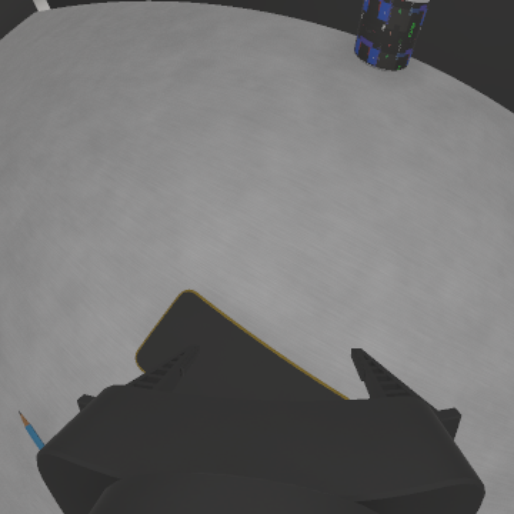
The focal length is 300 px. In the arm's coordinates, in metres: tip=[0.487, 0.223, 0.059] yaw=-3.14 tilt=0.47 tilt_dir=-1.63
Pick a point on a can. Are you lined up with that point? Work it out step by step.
Can: at (389, 32)
Spot straight below the gripper: (276, 354)
Offset right in the image ~ 0.115 m
Offset up in the image ~ 0.322 m
Image right, in the arm's axes = (cos(yaw), sin(yaw)) = (cos(-3.14), sin(-3.14)) = (-1.000, -0.002)
Image up, in the arm's axes = (-sin(yaw), cos(yaw)) = (0.002, -1.000)
Move = offset right * image right + offset up * image up = 0.115 * (-1.000, -0.002) + 0.322 * (0.002, -1.000) = (-0.114, -0.322) m
New position = tip + move = (0.487, 0.223) + (-0.114, -0.322) = (0.373, -0.099) m
Distance to move = sqrt((-0.114)**2 + (-0.322)**2) = 0.342 m
Lined up (within 0.02 m)? 0.342 >= 0.02, so no
